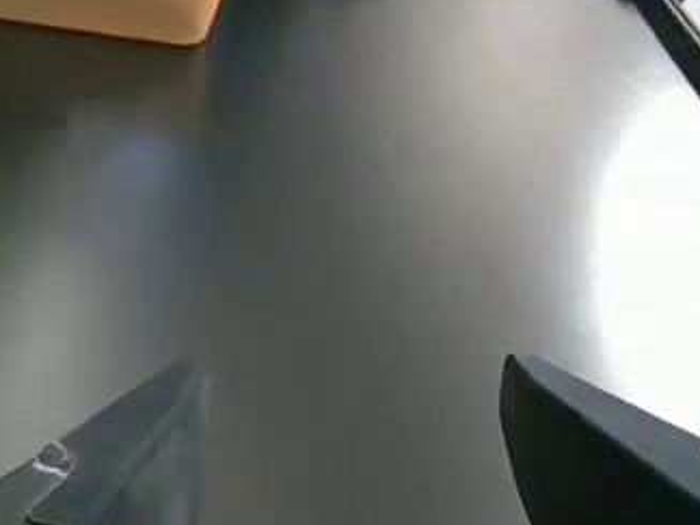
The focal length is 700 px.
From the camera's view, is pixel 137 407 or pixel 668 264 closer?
pixel 137 407

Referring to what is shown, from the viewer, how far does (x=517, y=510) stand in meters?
0.322

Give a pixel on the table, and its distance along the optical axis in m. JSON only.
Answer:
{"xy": [672, 126], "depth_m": 0.582}

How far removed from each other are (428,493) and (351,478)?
0.036 m

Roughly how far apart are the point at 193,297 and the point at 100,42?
0.641 feet

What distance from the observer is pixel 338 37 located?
51.1 cm

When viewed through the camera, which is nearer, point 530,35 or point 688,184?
point 688,184

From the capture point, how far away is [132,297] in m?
0.325

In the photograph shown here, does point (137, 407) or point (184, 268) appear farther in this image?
point (184, 268)

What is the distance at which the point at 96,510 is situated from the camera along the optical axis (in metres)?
0.060

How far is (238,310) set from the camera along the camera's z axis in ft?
1.111

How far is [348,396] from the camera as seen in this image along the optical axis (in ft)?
1.081

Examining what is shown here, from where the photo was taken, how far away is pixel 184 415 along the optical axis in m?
0.085

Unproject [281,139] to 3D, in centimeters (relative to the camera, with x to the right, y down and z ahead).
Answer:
(-4.2, -7.4, 42.5)

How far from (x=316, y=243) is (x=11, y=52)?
0.692ft

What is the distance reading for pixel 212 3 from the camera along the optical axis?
0.437m

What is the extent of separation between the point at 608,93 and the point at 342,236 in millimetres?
309

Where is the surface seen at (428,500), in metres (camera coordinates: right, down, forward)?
(0.034, 0.104, 0.310)
